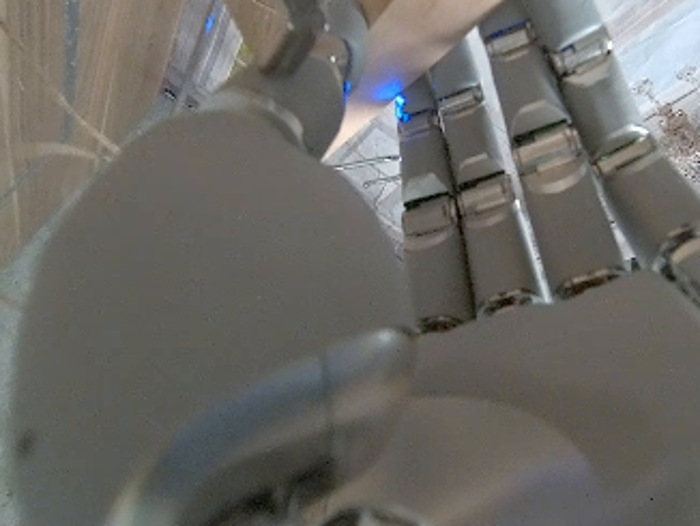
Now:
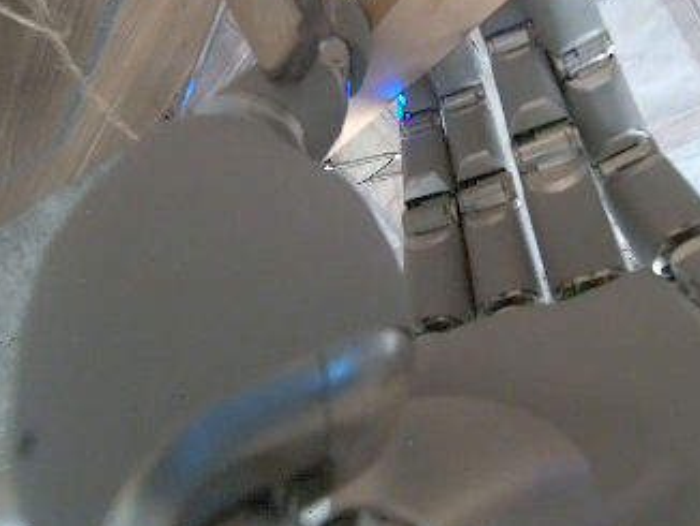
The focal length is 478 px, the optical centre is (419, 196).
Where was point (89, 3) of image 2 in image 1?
out of view
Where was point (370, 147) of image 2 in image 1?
hidden
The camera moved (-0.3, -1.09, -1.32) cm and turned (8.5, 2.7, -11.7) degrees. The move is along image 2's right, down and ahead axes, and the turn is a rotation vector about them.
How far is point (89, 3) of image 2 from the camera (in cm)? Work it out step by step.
Same point in image 1: out of view, so can't triangulate
Depth ~ 42.9 cm
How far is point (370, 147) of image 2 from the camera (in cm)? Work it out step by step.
Same point in image 1: hidden, so can't triangulate
Depth ~ 77.0 cm
